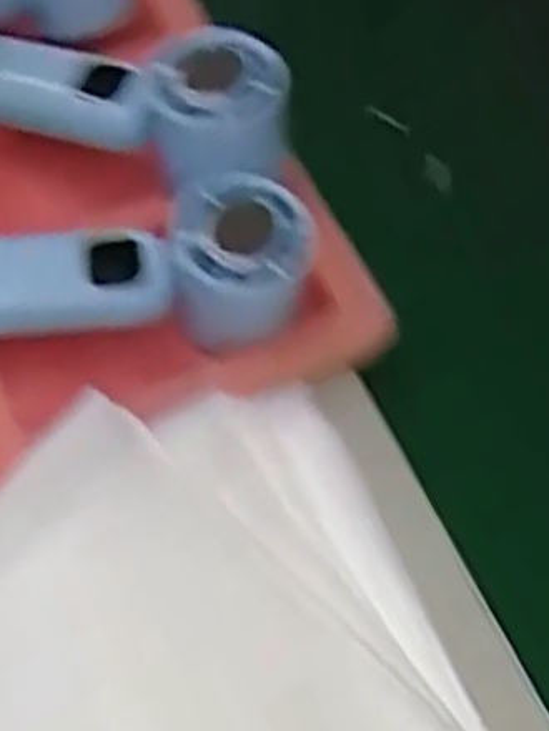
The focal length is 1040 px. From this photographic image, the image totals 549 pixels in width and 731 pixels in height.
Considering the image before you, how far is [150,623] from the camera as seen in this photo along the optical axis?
0.364 m

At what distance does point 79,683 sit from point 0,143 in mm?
230

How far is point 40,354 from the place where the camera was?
1.310 feet

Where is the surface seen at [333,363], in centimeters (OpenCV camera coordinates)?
(2.4, -0.1, 42.7)

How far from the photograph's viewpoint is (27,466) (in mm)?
376

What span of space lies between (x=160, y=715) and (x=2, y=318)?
0.521ft

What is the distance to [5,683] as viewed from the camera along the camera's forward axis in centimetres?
35.6

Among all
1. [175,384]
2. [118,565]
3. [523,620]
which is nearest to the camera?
[118,565]

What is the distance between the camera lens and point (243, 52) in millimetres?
403

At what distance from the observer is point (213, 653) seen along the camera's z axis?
0.365 meters

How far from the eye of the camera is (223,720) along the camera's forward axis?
14.27 inches

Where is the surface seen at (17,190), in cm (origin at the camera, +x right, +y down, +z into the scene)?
(-11.1, -7.5, 44.1)

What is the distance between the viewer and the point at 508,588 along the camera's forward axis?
504mm

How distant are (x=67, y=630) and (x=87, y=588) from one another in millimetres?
16

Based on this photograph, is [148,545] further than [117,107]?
No

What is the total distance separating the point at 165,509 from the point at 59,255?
0.107 m

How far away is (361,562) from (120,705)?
100 mm

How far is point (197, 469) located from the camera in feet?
1.207

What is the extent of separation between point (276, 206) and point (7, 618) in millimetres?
182

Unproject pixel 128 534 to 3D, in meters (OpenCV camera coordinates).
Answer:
(-0.052, 0.060, 0.365)

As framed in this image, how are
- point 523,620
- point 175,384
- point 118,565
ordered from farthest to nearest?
point 523,620 → point 175,384 → point 118,565

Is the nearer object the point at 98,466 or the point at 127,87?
the point at 98,466

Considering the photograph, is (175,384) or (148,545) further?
(175,384)
